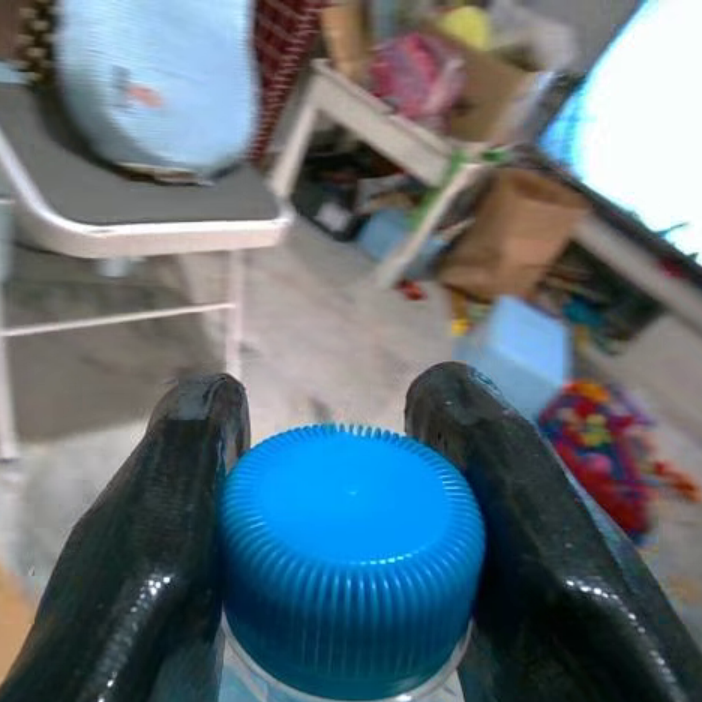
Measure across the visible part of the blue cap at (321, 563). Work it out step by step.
Physical size ≈ 2.7 cm
Edge pixels: (225, 563), (480, 563)
Size in pixels = 480 - 225 = 255 px
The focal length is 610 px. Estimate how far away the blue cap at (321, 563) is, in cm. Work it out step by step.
Depth = focal length · physical size / size in pixels = 610 · 2.7 / 255 = 6.5 cm
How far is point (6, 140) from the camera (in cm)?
77.5
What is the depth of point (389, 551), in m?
0.061
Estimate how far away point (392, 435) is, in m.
0.077
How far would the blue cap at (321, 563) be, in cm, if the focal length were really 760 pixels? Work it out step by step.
Depth = focal length · physical size / size in pixels = 760 · 2.7 / 255 = 8.0 cm
